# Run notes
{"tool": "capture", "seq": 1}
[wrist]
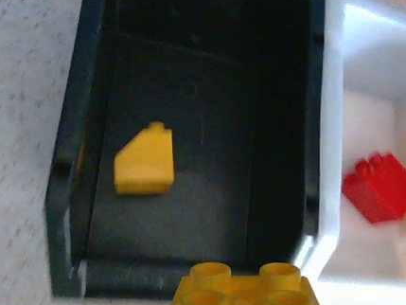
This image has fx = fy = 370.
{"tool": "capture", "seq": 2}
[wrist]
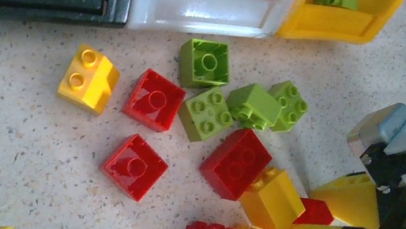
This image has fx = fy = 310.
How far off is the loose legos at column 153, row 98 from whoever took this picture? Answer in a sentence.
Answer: It's about 21.1 cm away.
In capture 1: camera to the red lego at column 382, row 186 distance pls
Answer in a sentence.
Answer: That's 24.8 cm.
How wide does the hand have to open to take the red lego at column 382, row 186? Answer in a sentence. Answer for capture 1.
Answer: I'd say 4.3 cm.
